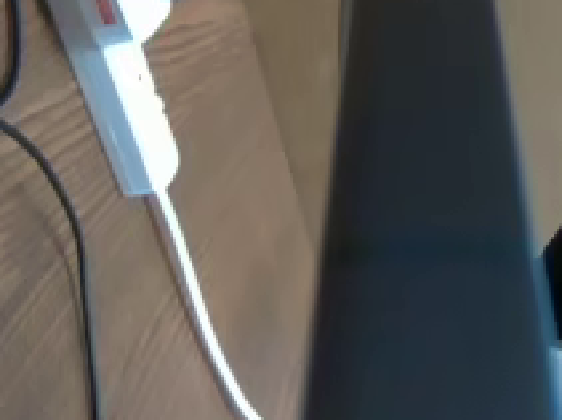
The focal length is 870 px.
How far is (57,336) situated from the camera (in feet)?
1.64

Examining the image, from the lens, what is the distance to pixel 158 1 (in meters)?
0.56

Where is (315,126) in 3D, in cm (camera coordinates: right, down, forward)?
(4.2, -9.3, 97.8)

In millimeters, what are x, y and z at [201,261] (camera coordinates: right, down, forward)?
(-60, 42, 708)

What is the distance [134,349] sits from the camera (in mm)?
580

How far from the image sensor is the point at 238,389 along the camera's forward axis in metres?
0.72

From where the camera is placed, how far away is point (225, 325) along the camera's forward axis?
734 mm

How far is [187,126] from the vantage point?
0.73m

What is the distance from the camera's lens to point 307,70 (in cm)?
95.1

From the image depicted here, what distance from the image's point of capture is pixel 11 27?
1.688 ft

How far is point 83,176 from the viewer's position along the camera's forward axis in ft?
1.84
